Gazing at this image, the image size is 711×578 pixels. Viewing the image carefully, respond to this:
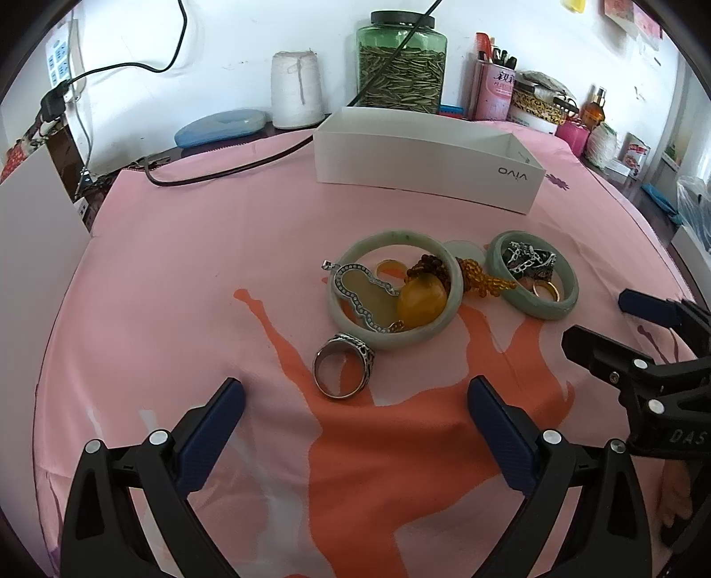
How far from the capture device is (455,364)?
0.12 metres

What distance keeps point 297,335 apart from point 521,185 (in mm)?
199

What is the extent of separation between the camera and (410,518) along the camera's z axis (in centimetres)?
8.1

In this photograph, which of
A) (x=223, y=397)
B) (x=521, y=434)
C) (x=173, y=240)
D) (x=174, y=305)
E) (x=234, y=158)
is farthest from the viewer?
(x=234, y=158)

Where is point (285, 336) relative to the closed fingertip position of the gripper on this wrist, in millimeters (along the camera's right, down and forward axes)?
(-34, -18, 0)

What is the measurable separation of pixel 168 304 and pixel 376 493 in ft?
0.50

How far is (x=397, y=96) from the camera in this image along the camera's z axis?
280mm

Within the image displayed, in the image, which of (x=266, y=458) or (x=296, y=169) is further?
(x=296, y=169)

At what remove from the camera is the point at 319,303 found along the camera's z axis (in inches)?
5.58

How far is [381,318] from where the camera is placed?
128 mm

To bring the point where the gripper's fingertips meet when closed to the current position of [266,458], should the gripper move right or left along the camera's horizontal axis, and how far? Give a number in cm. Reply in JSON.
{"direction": "left", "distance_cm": 3.7}

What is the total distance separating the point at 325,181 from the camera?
209mm

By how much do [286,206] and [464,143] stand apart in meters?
0.20

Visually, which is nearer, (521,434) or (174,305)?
(521,434)

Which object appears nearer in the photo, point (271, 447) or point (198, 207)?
point (271, 447)

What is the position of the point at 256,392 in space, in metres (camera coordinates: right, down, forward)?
(-0.045, 0.040, 0.113)

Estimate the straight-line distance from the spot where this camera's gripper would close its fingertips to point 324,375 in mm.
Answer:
18

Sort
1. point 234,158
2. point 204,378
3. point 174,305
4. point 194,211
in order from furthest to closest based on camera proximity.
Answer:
point 234,158
point 194,211
point 174,305
point 204,378

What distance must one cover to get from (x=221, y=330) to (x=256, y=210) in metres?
0.10

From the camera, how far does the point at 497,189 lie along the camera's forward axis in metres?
0.18

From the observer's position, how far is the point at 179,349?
124 mm

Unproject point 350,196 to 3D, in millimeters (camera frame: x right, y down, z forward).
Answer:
(-5, -82, 199)

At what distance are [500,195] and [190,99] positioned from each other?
45.3 centimetres

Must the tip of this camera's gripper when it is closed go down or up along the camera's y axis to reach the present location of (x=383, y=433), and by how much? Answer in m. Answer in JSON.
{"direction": "down", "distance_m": 0.019}

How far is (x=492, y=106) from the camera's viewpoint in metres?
0.30

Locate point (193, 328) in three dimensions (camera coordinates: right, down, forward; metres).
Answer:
(-0.090, 0.014, 0.131)
